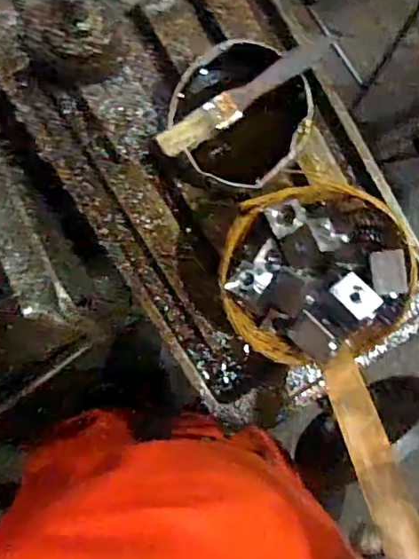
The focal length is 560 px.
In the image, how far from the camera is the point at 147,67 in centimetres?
46.9

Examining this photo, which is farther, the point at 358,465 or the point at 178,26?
the point at 178,26

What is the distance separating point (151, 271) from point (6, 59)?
0.657 feet

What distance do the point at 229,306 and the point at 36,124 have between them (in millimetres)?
219

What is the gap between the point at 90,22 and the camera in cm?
44.9

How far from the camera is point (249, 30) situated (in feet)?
1.56

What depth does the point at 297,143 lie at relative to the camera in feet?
1.38

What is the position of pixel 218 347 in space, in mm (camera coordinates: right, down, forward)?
(9, 60, 493)

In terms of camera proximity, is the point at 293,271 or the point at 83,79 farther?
the point at 83,79

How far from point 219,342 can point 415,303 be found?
0.598ft

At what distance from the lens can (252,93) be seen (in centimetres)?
40.9

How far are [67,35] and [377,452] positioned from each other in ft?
1.27

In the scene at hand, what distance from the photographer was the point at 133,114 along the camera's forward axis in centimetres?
47.4

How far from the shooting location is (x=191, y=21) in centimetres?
46.6

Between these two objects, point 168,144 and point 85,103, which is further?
point 85,103

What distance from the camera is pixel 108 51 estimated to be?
1.503 ft

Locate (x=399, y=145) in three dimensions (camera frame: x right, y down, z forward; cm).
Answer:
(48.1, -33.9, 137.4)

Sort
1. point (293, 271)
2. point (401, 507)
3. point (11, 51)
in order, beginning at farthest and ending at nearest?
point (11, 51) → point (293, 271) → point (401, 507)

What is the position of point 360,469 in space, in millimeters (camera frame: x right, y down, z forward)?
(99, 124, 356)

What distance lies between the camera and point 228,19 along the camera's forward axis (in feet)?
1.55

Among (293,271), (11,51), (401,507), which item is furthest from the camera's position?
(11,51)

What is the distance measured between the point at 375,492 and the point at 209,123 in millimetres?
278
